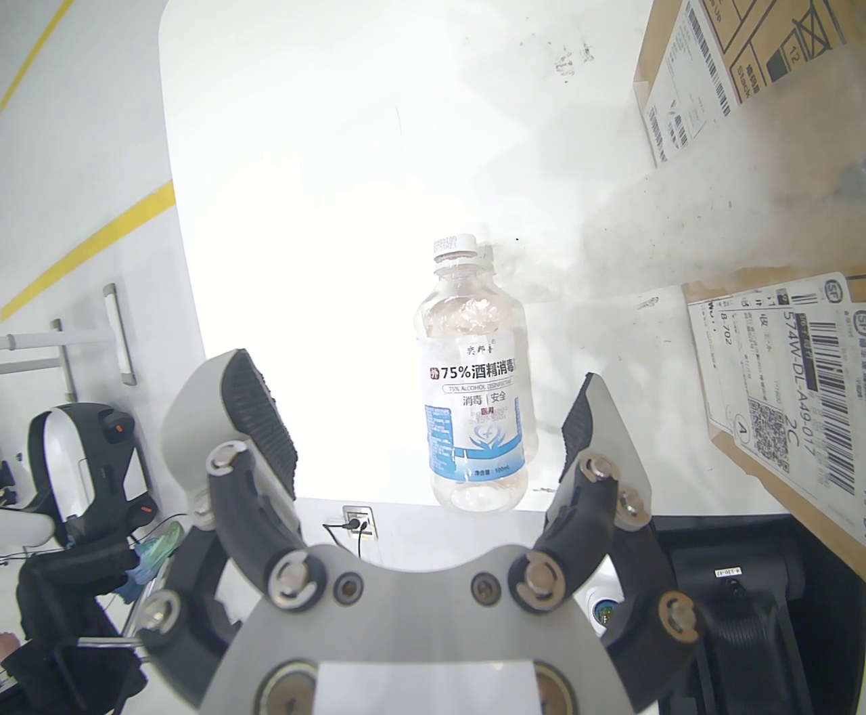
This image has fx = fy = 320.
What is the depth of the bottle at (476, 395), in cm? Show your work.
Physical size ~ 17.4 cm
Edges: (460, 234), (488, 512)
Apparent size = sqrt((488 - 460)**2 + (512 - 234)**2) = 279 px
Distance from the camera = focal length * physical size / apparent size = 320 * 17.4 / 279 = 20.0 cm
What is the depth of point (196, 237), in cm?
34.3
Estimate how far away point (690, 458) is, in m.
0.207
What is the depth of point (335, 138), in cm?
26.7
